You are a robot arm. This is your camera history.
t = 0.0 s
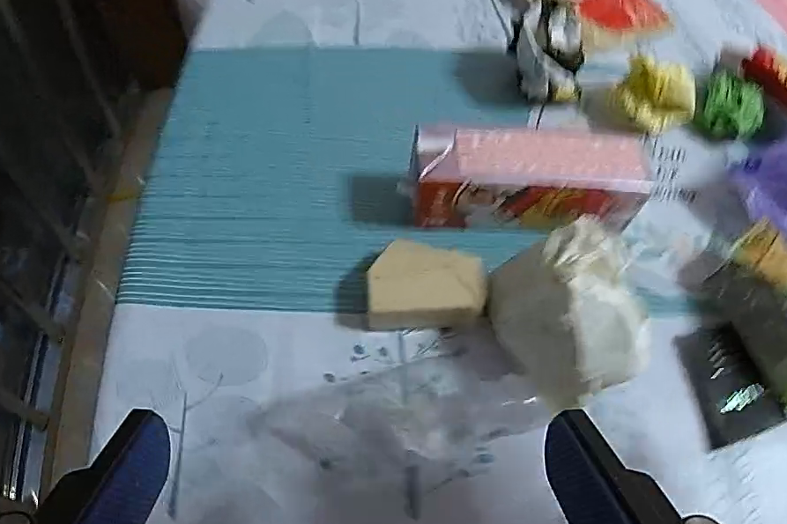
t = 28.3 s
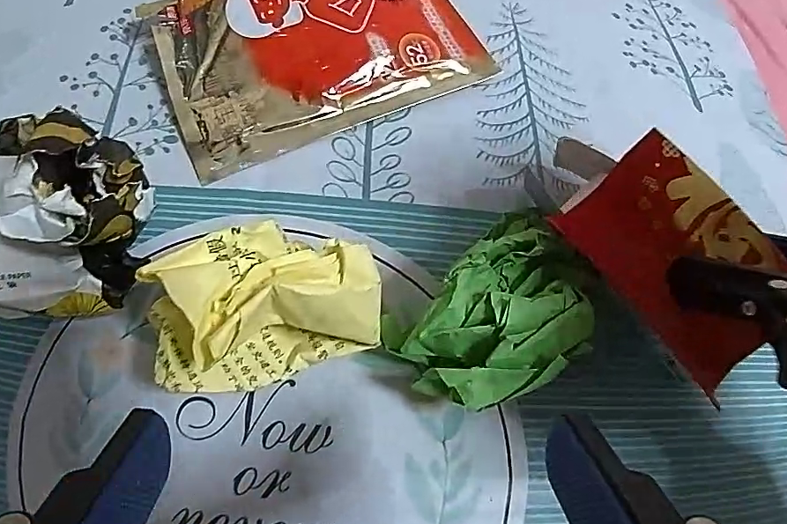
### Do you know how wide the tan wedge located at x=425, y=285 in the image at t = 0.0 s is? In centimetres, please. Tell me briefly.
About 4.3cm.

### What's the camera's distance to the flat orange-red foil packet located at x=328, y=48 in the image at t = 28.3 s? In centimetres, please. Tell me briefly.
Close to 24.1cm.

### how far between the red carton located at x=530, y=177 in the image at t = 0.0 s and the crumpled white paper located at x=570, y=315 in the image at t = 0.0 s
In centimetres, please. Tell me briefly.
About 8.4cm apart.

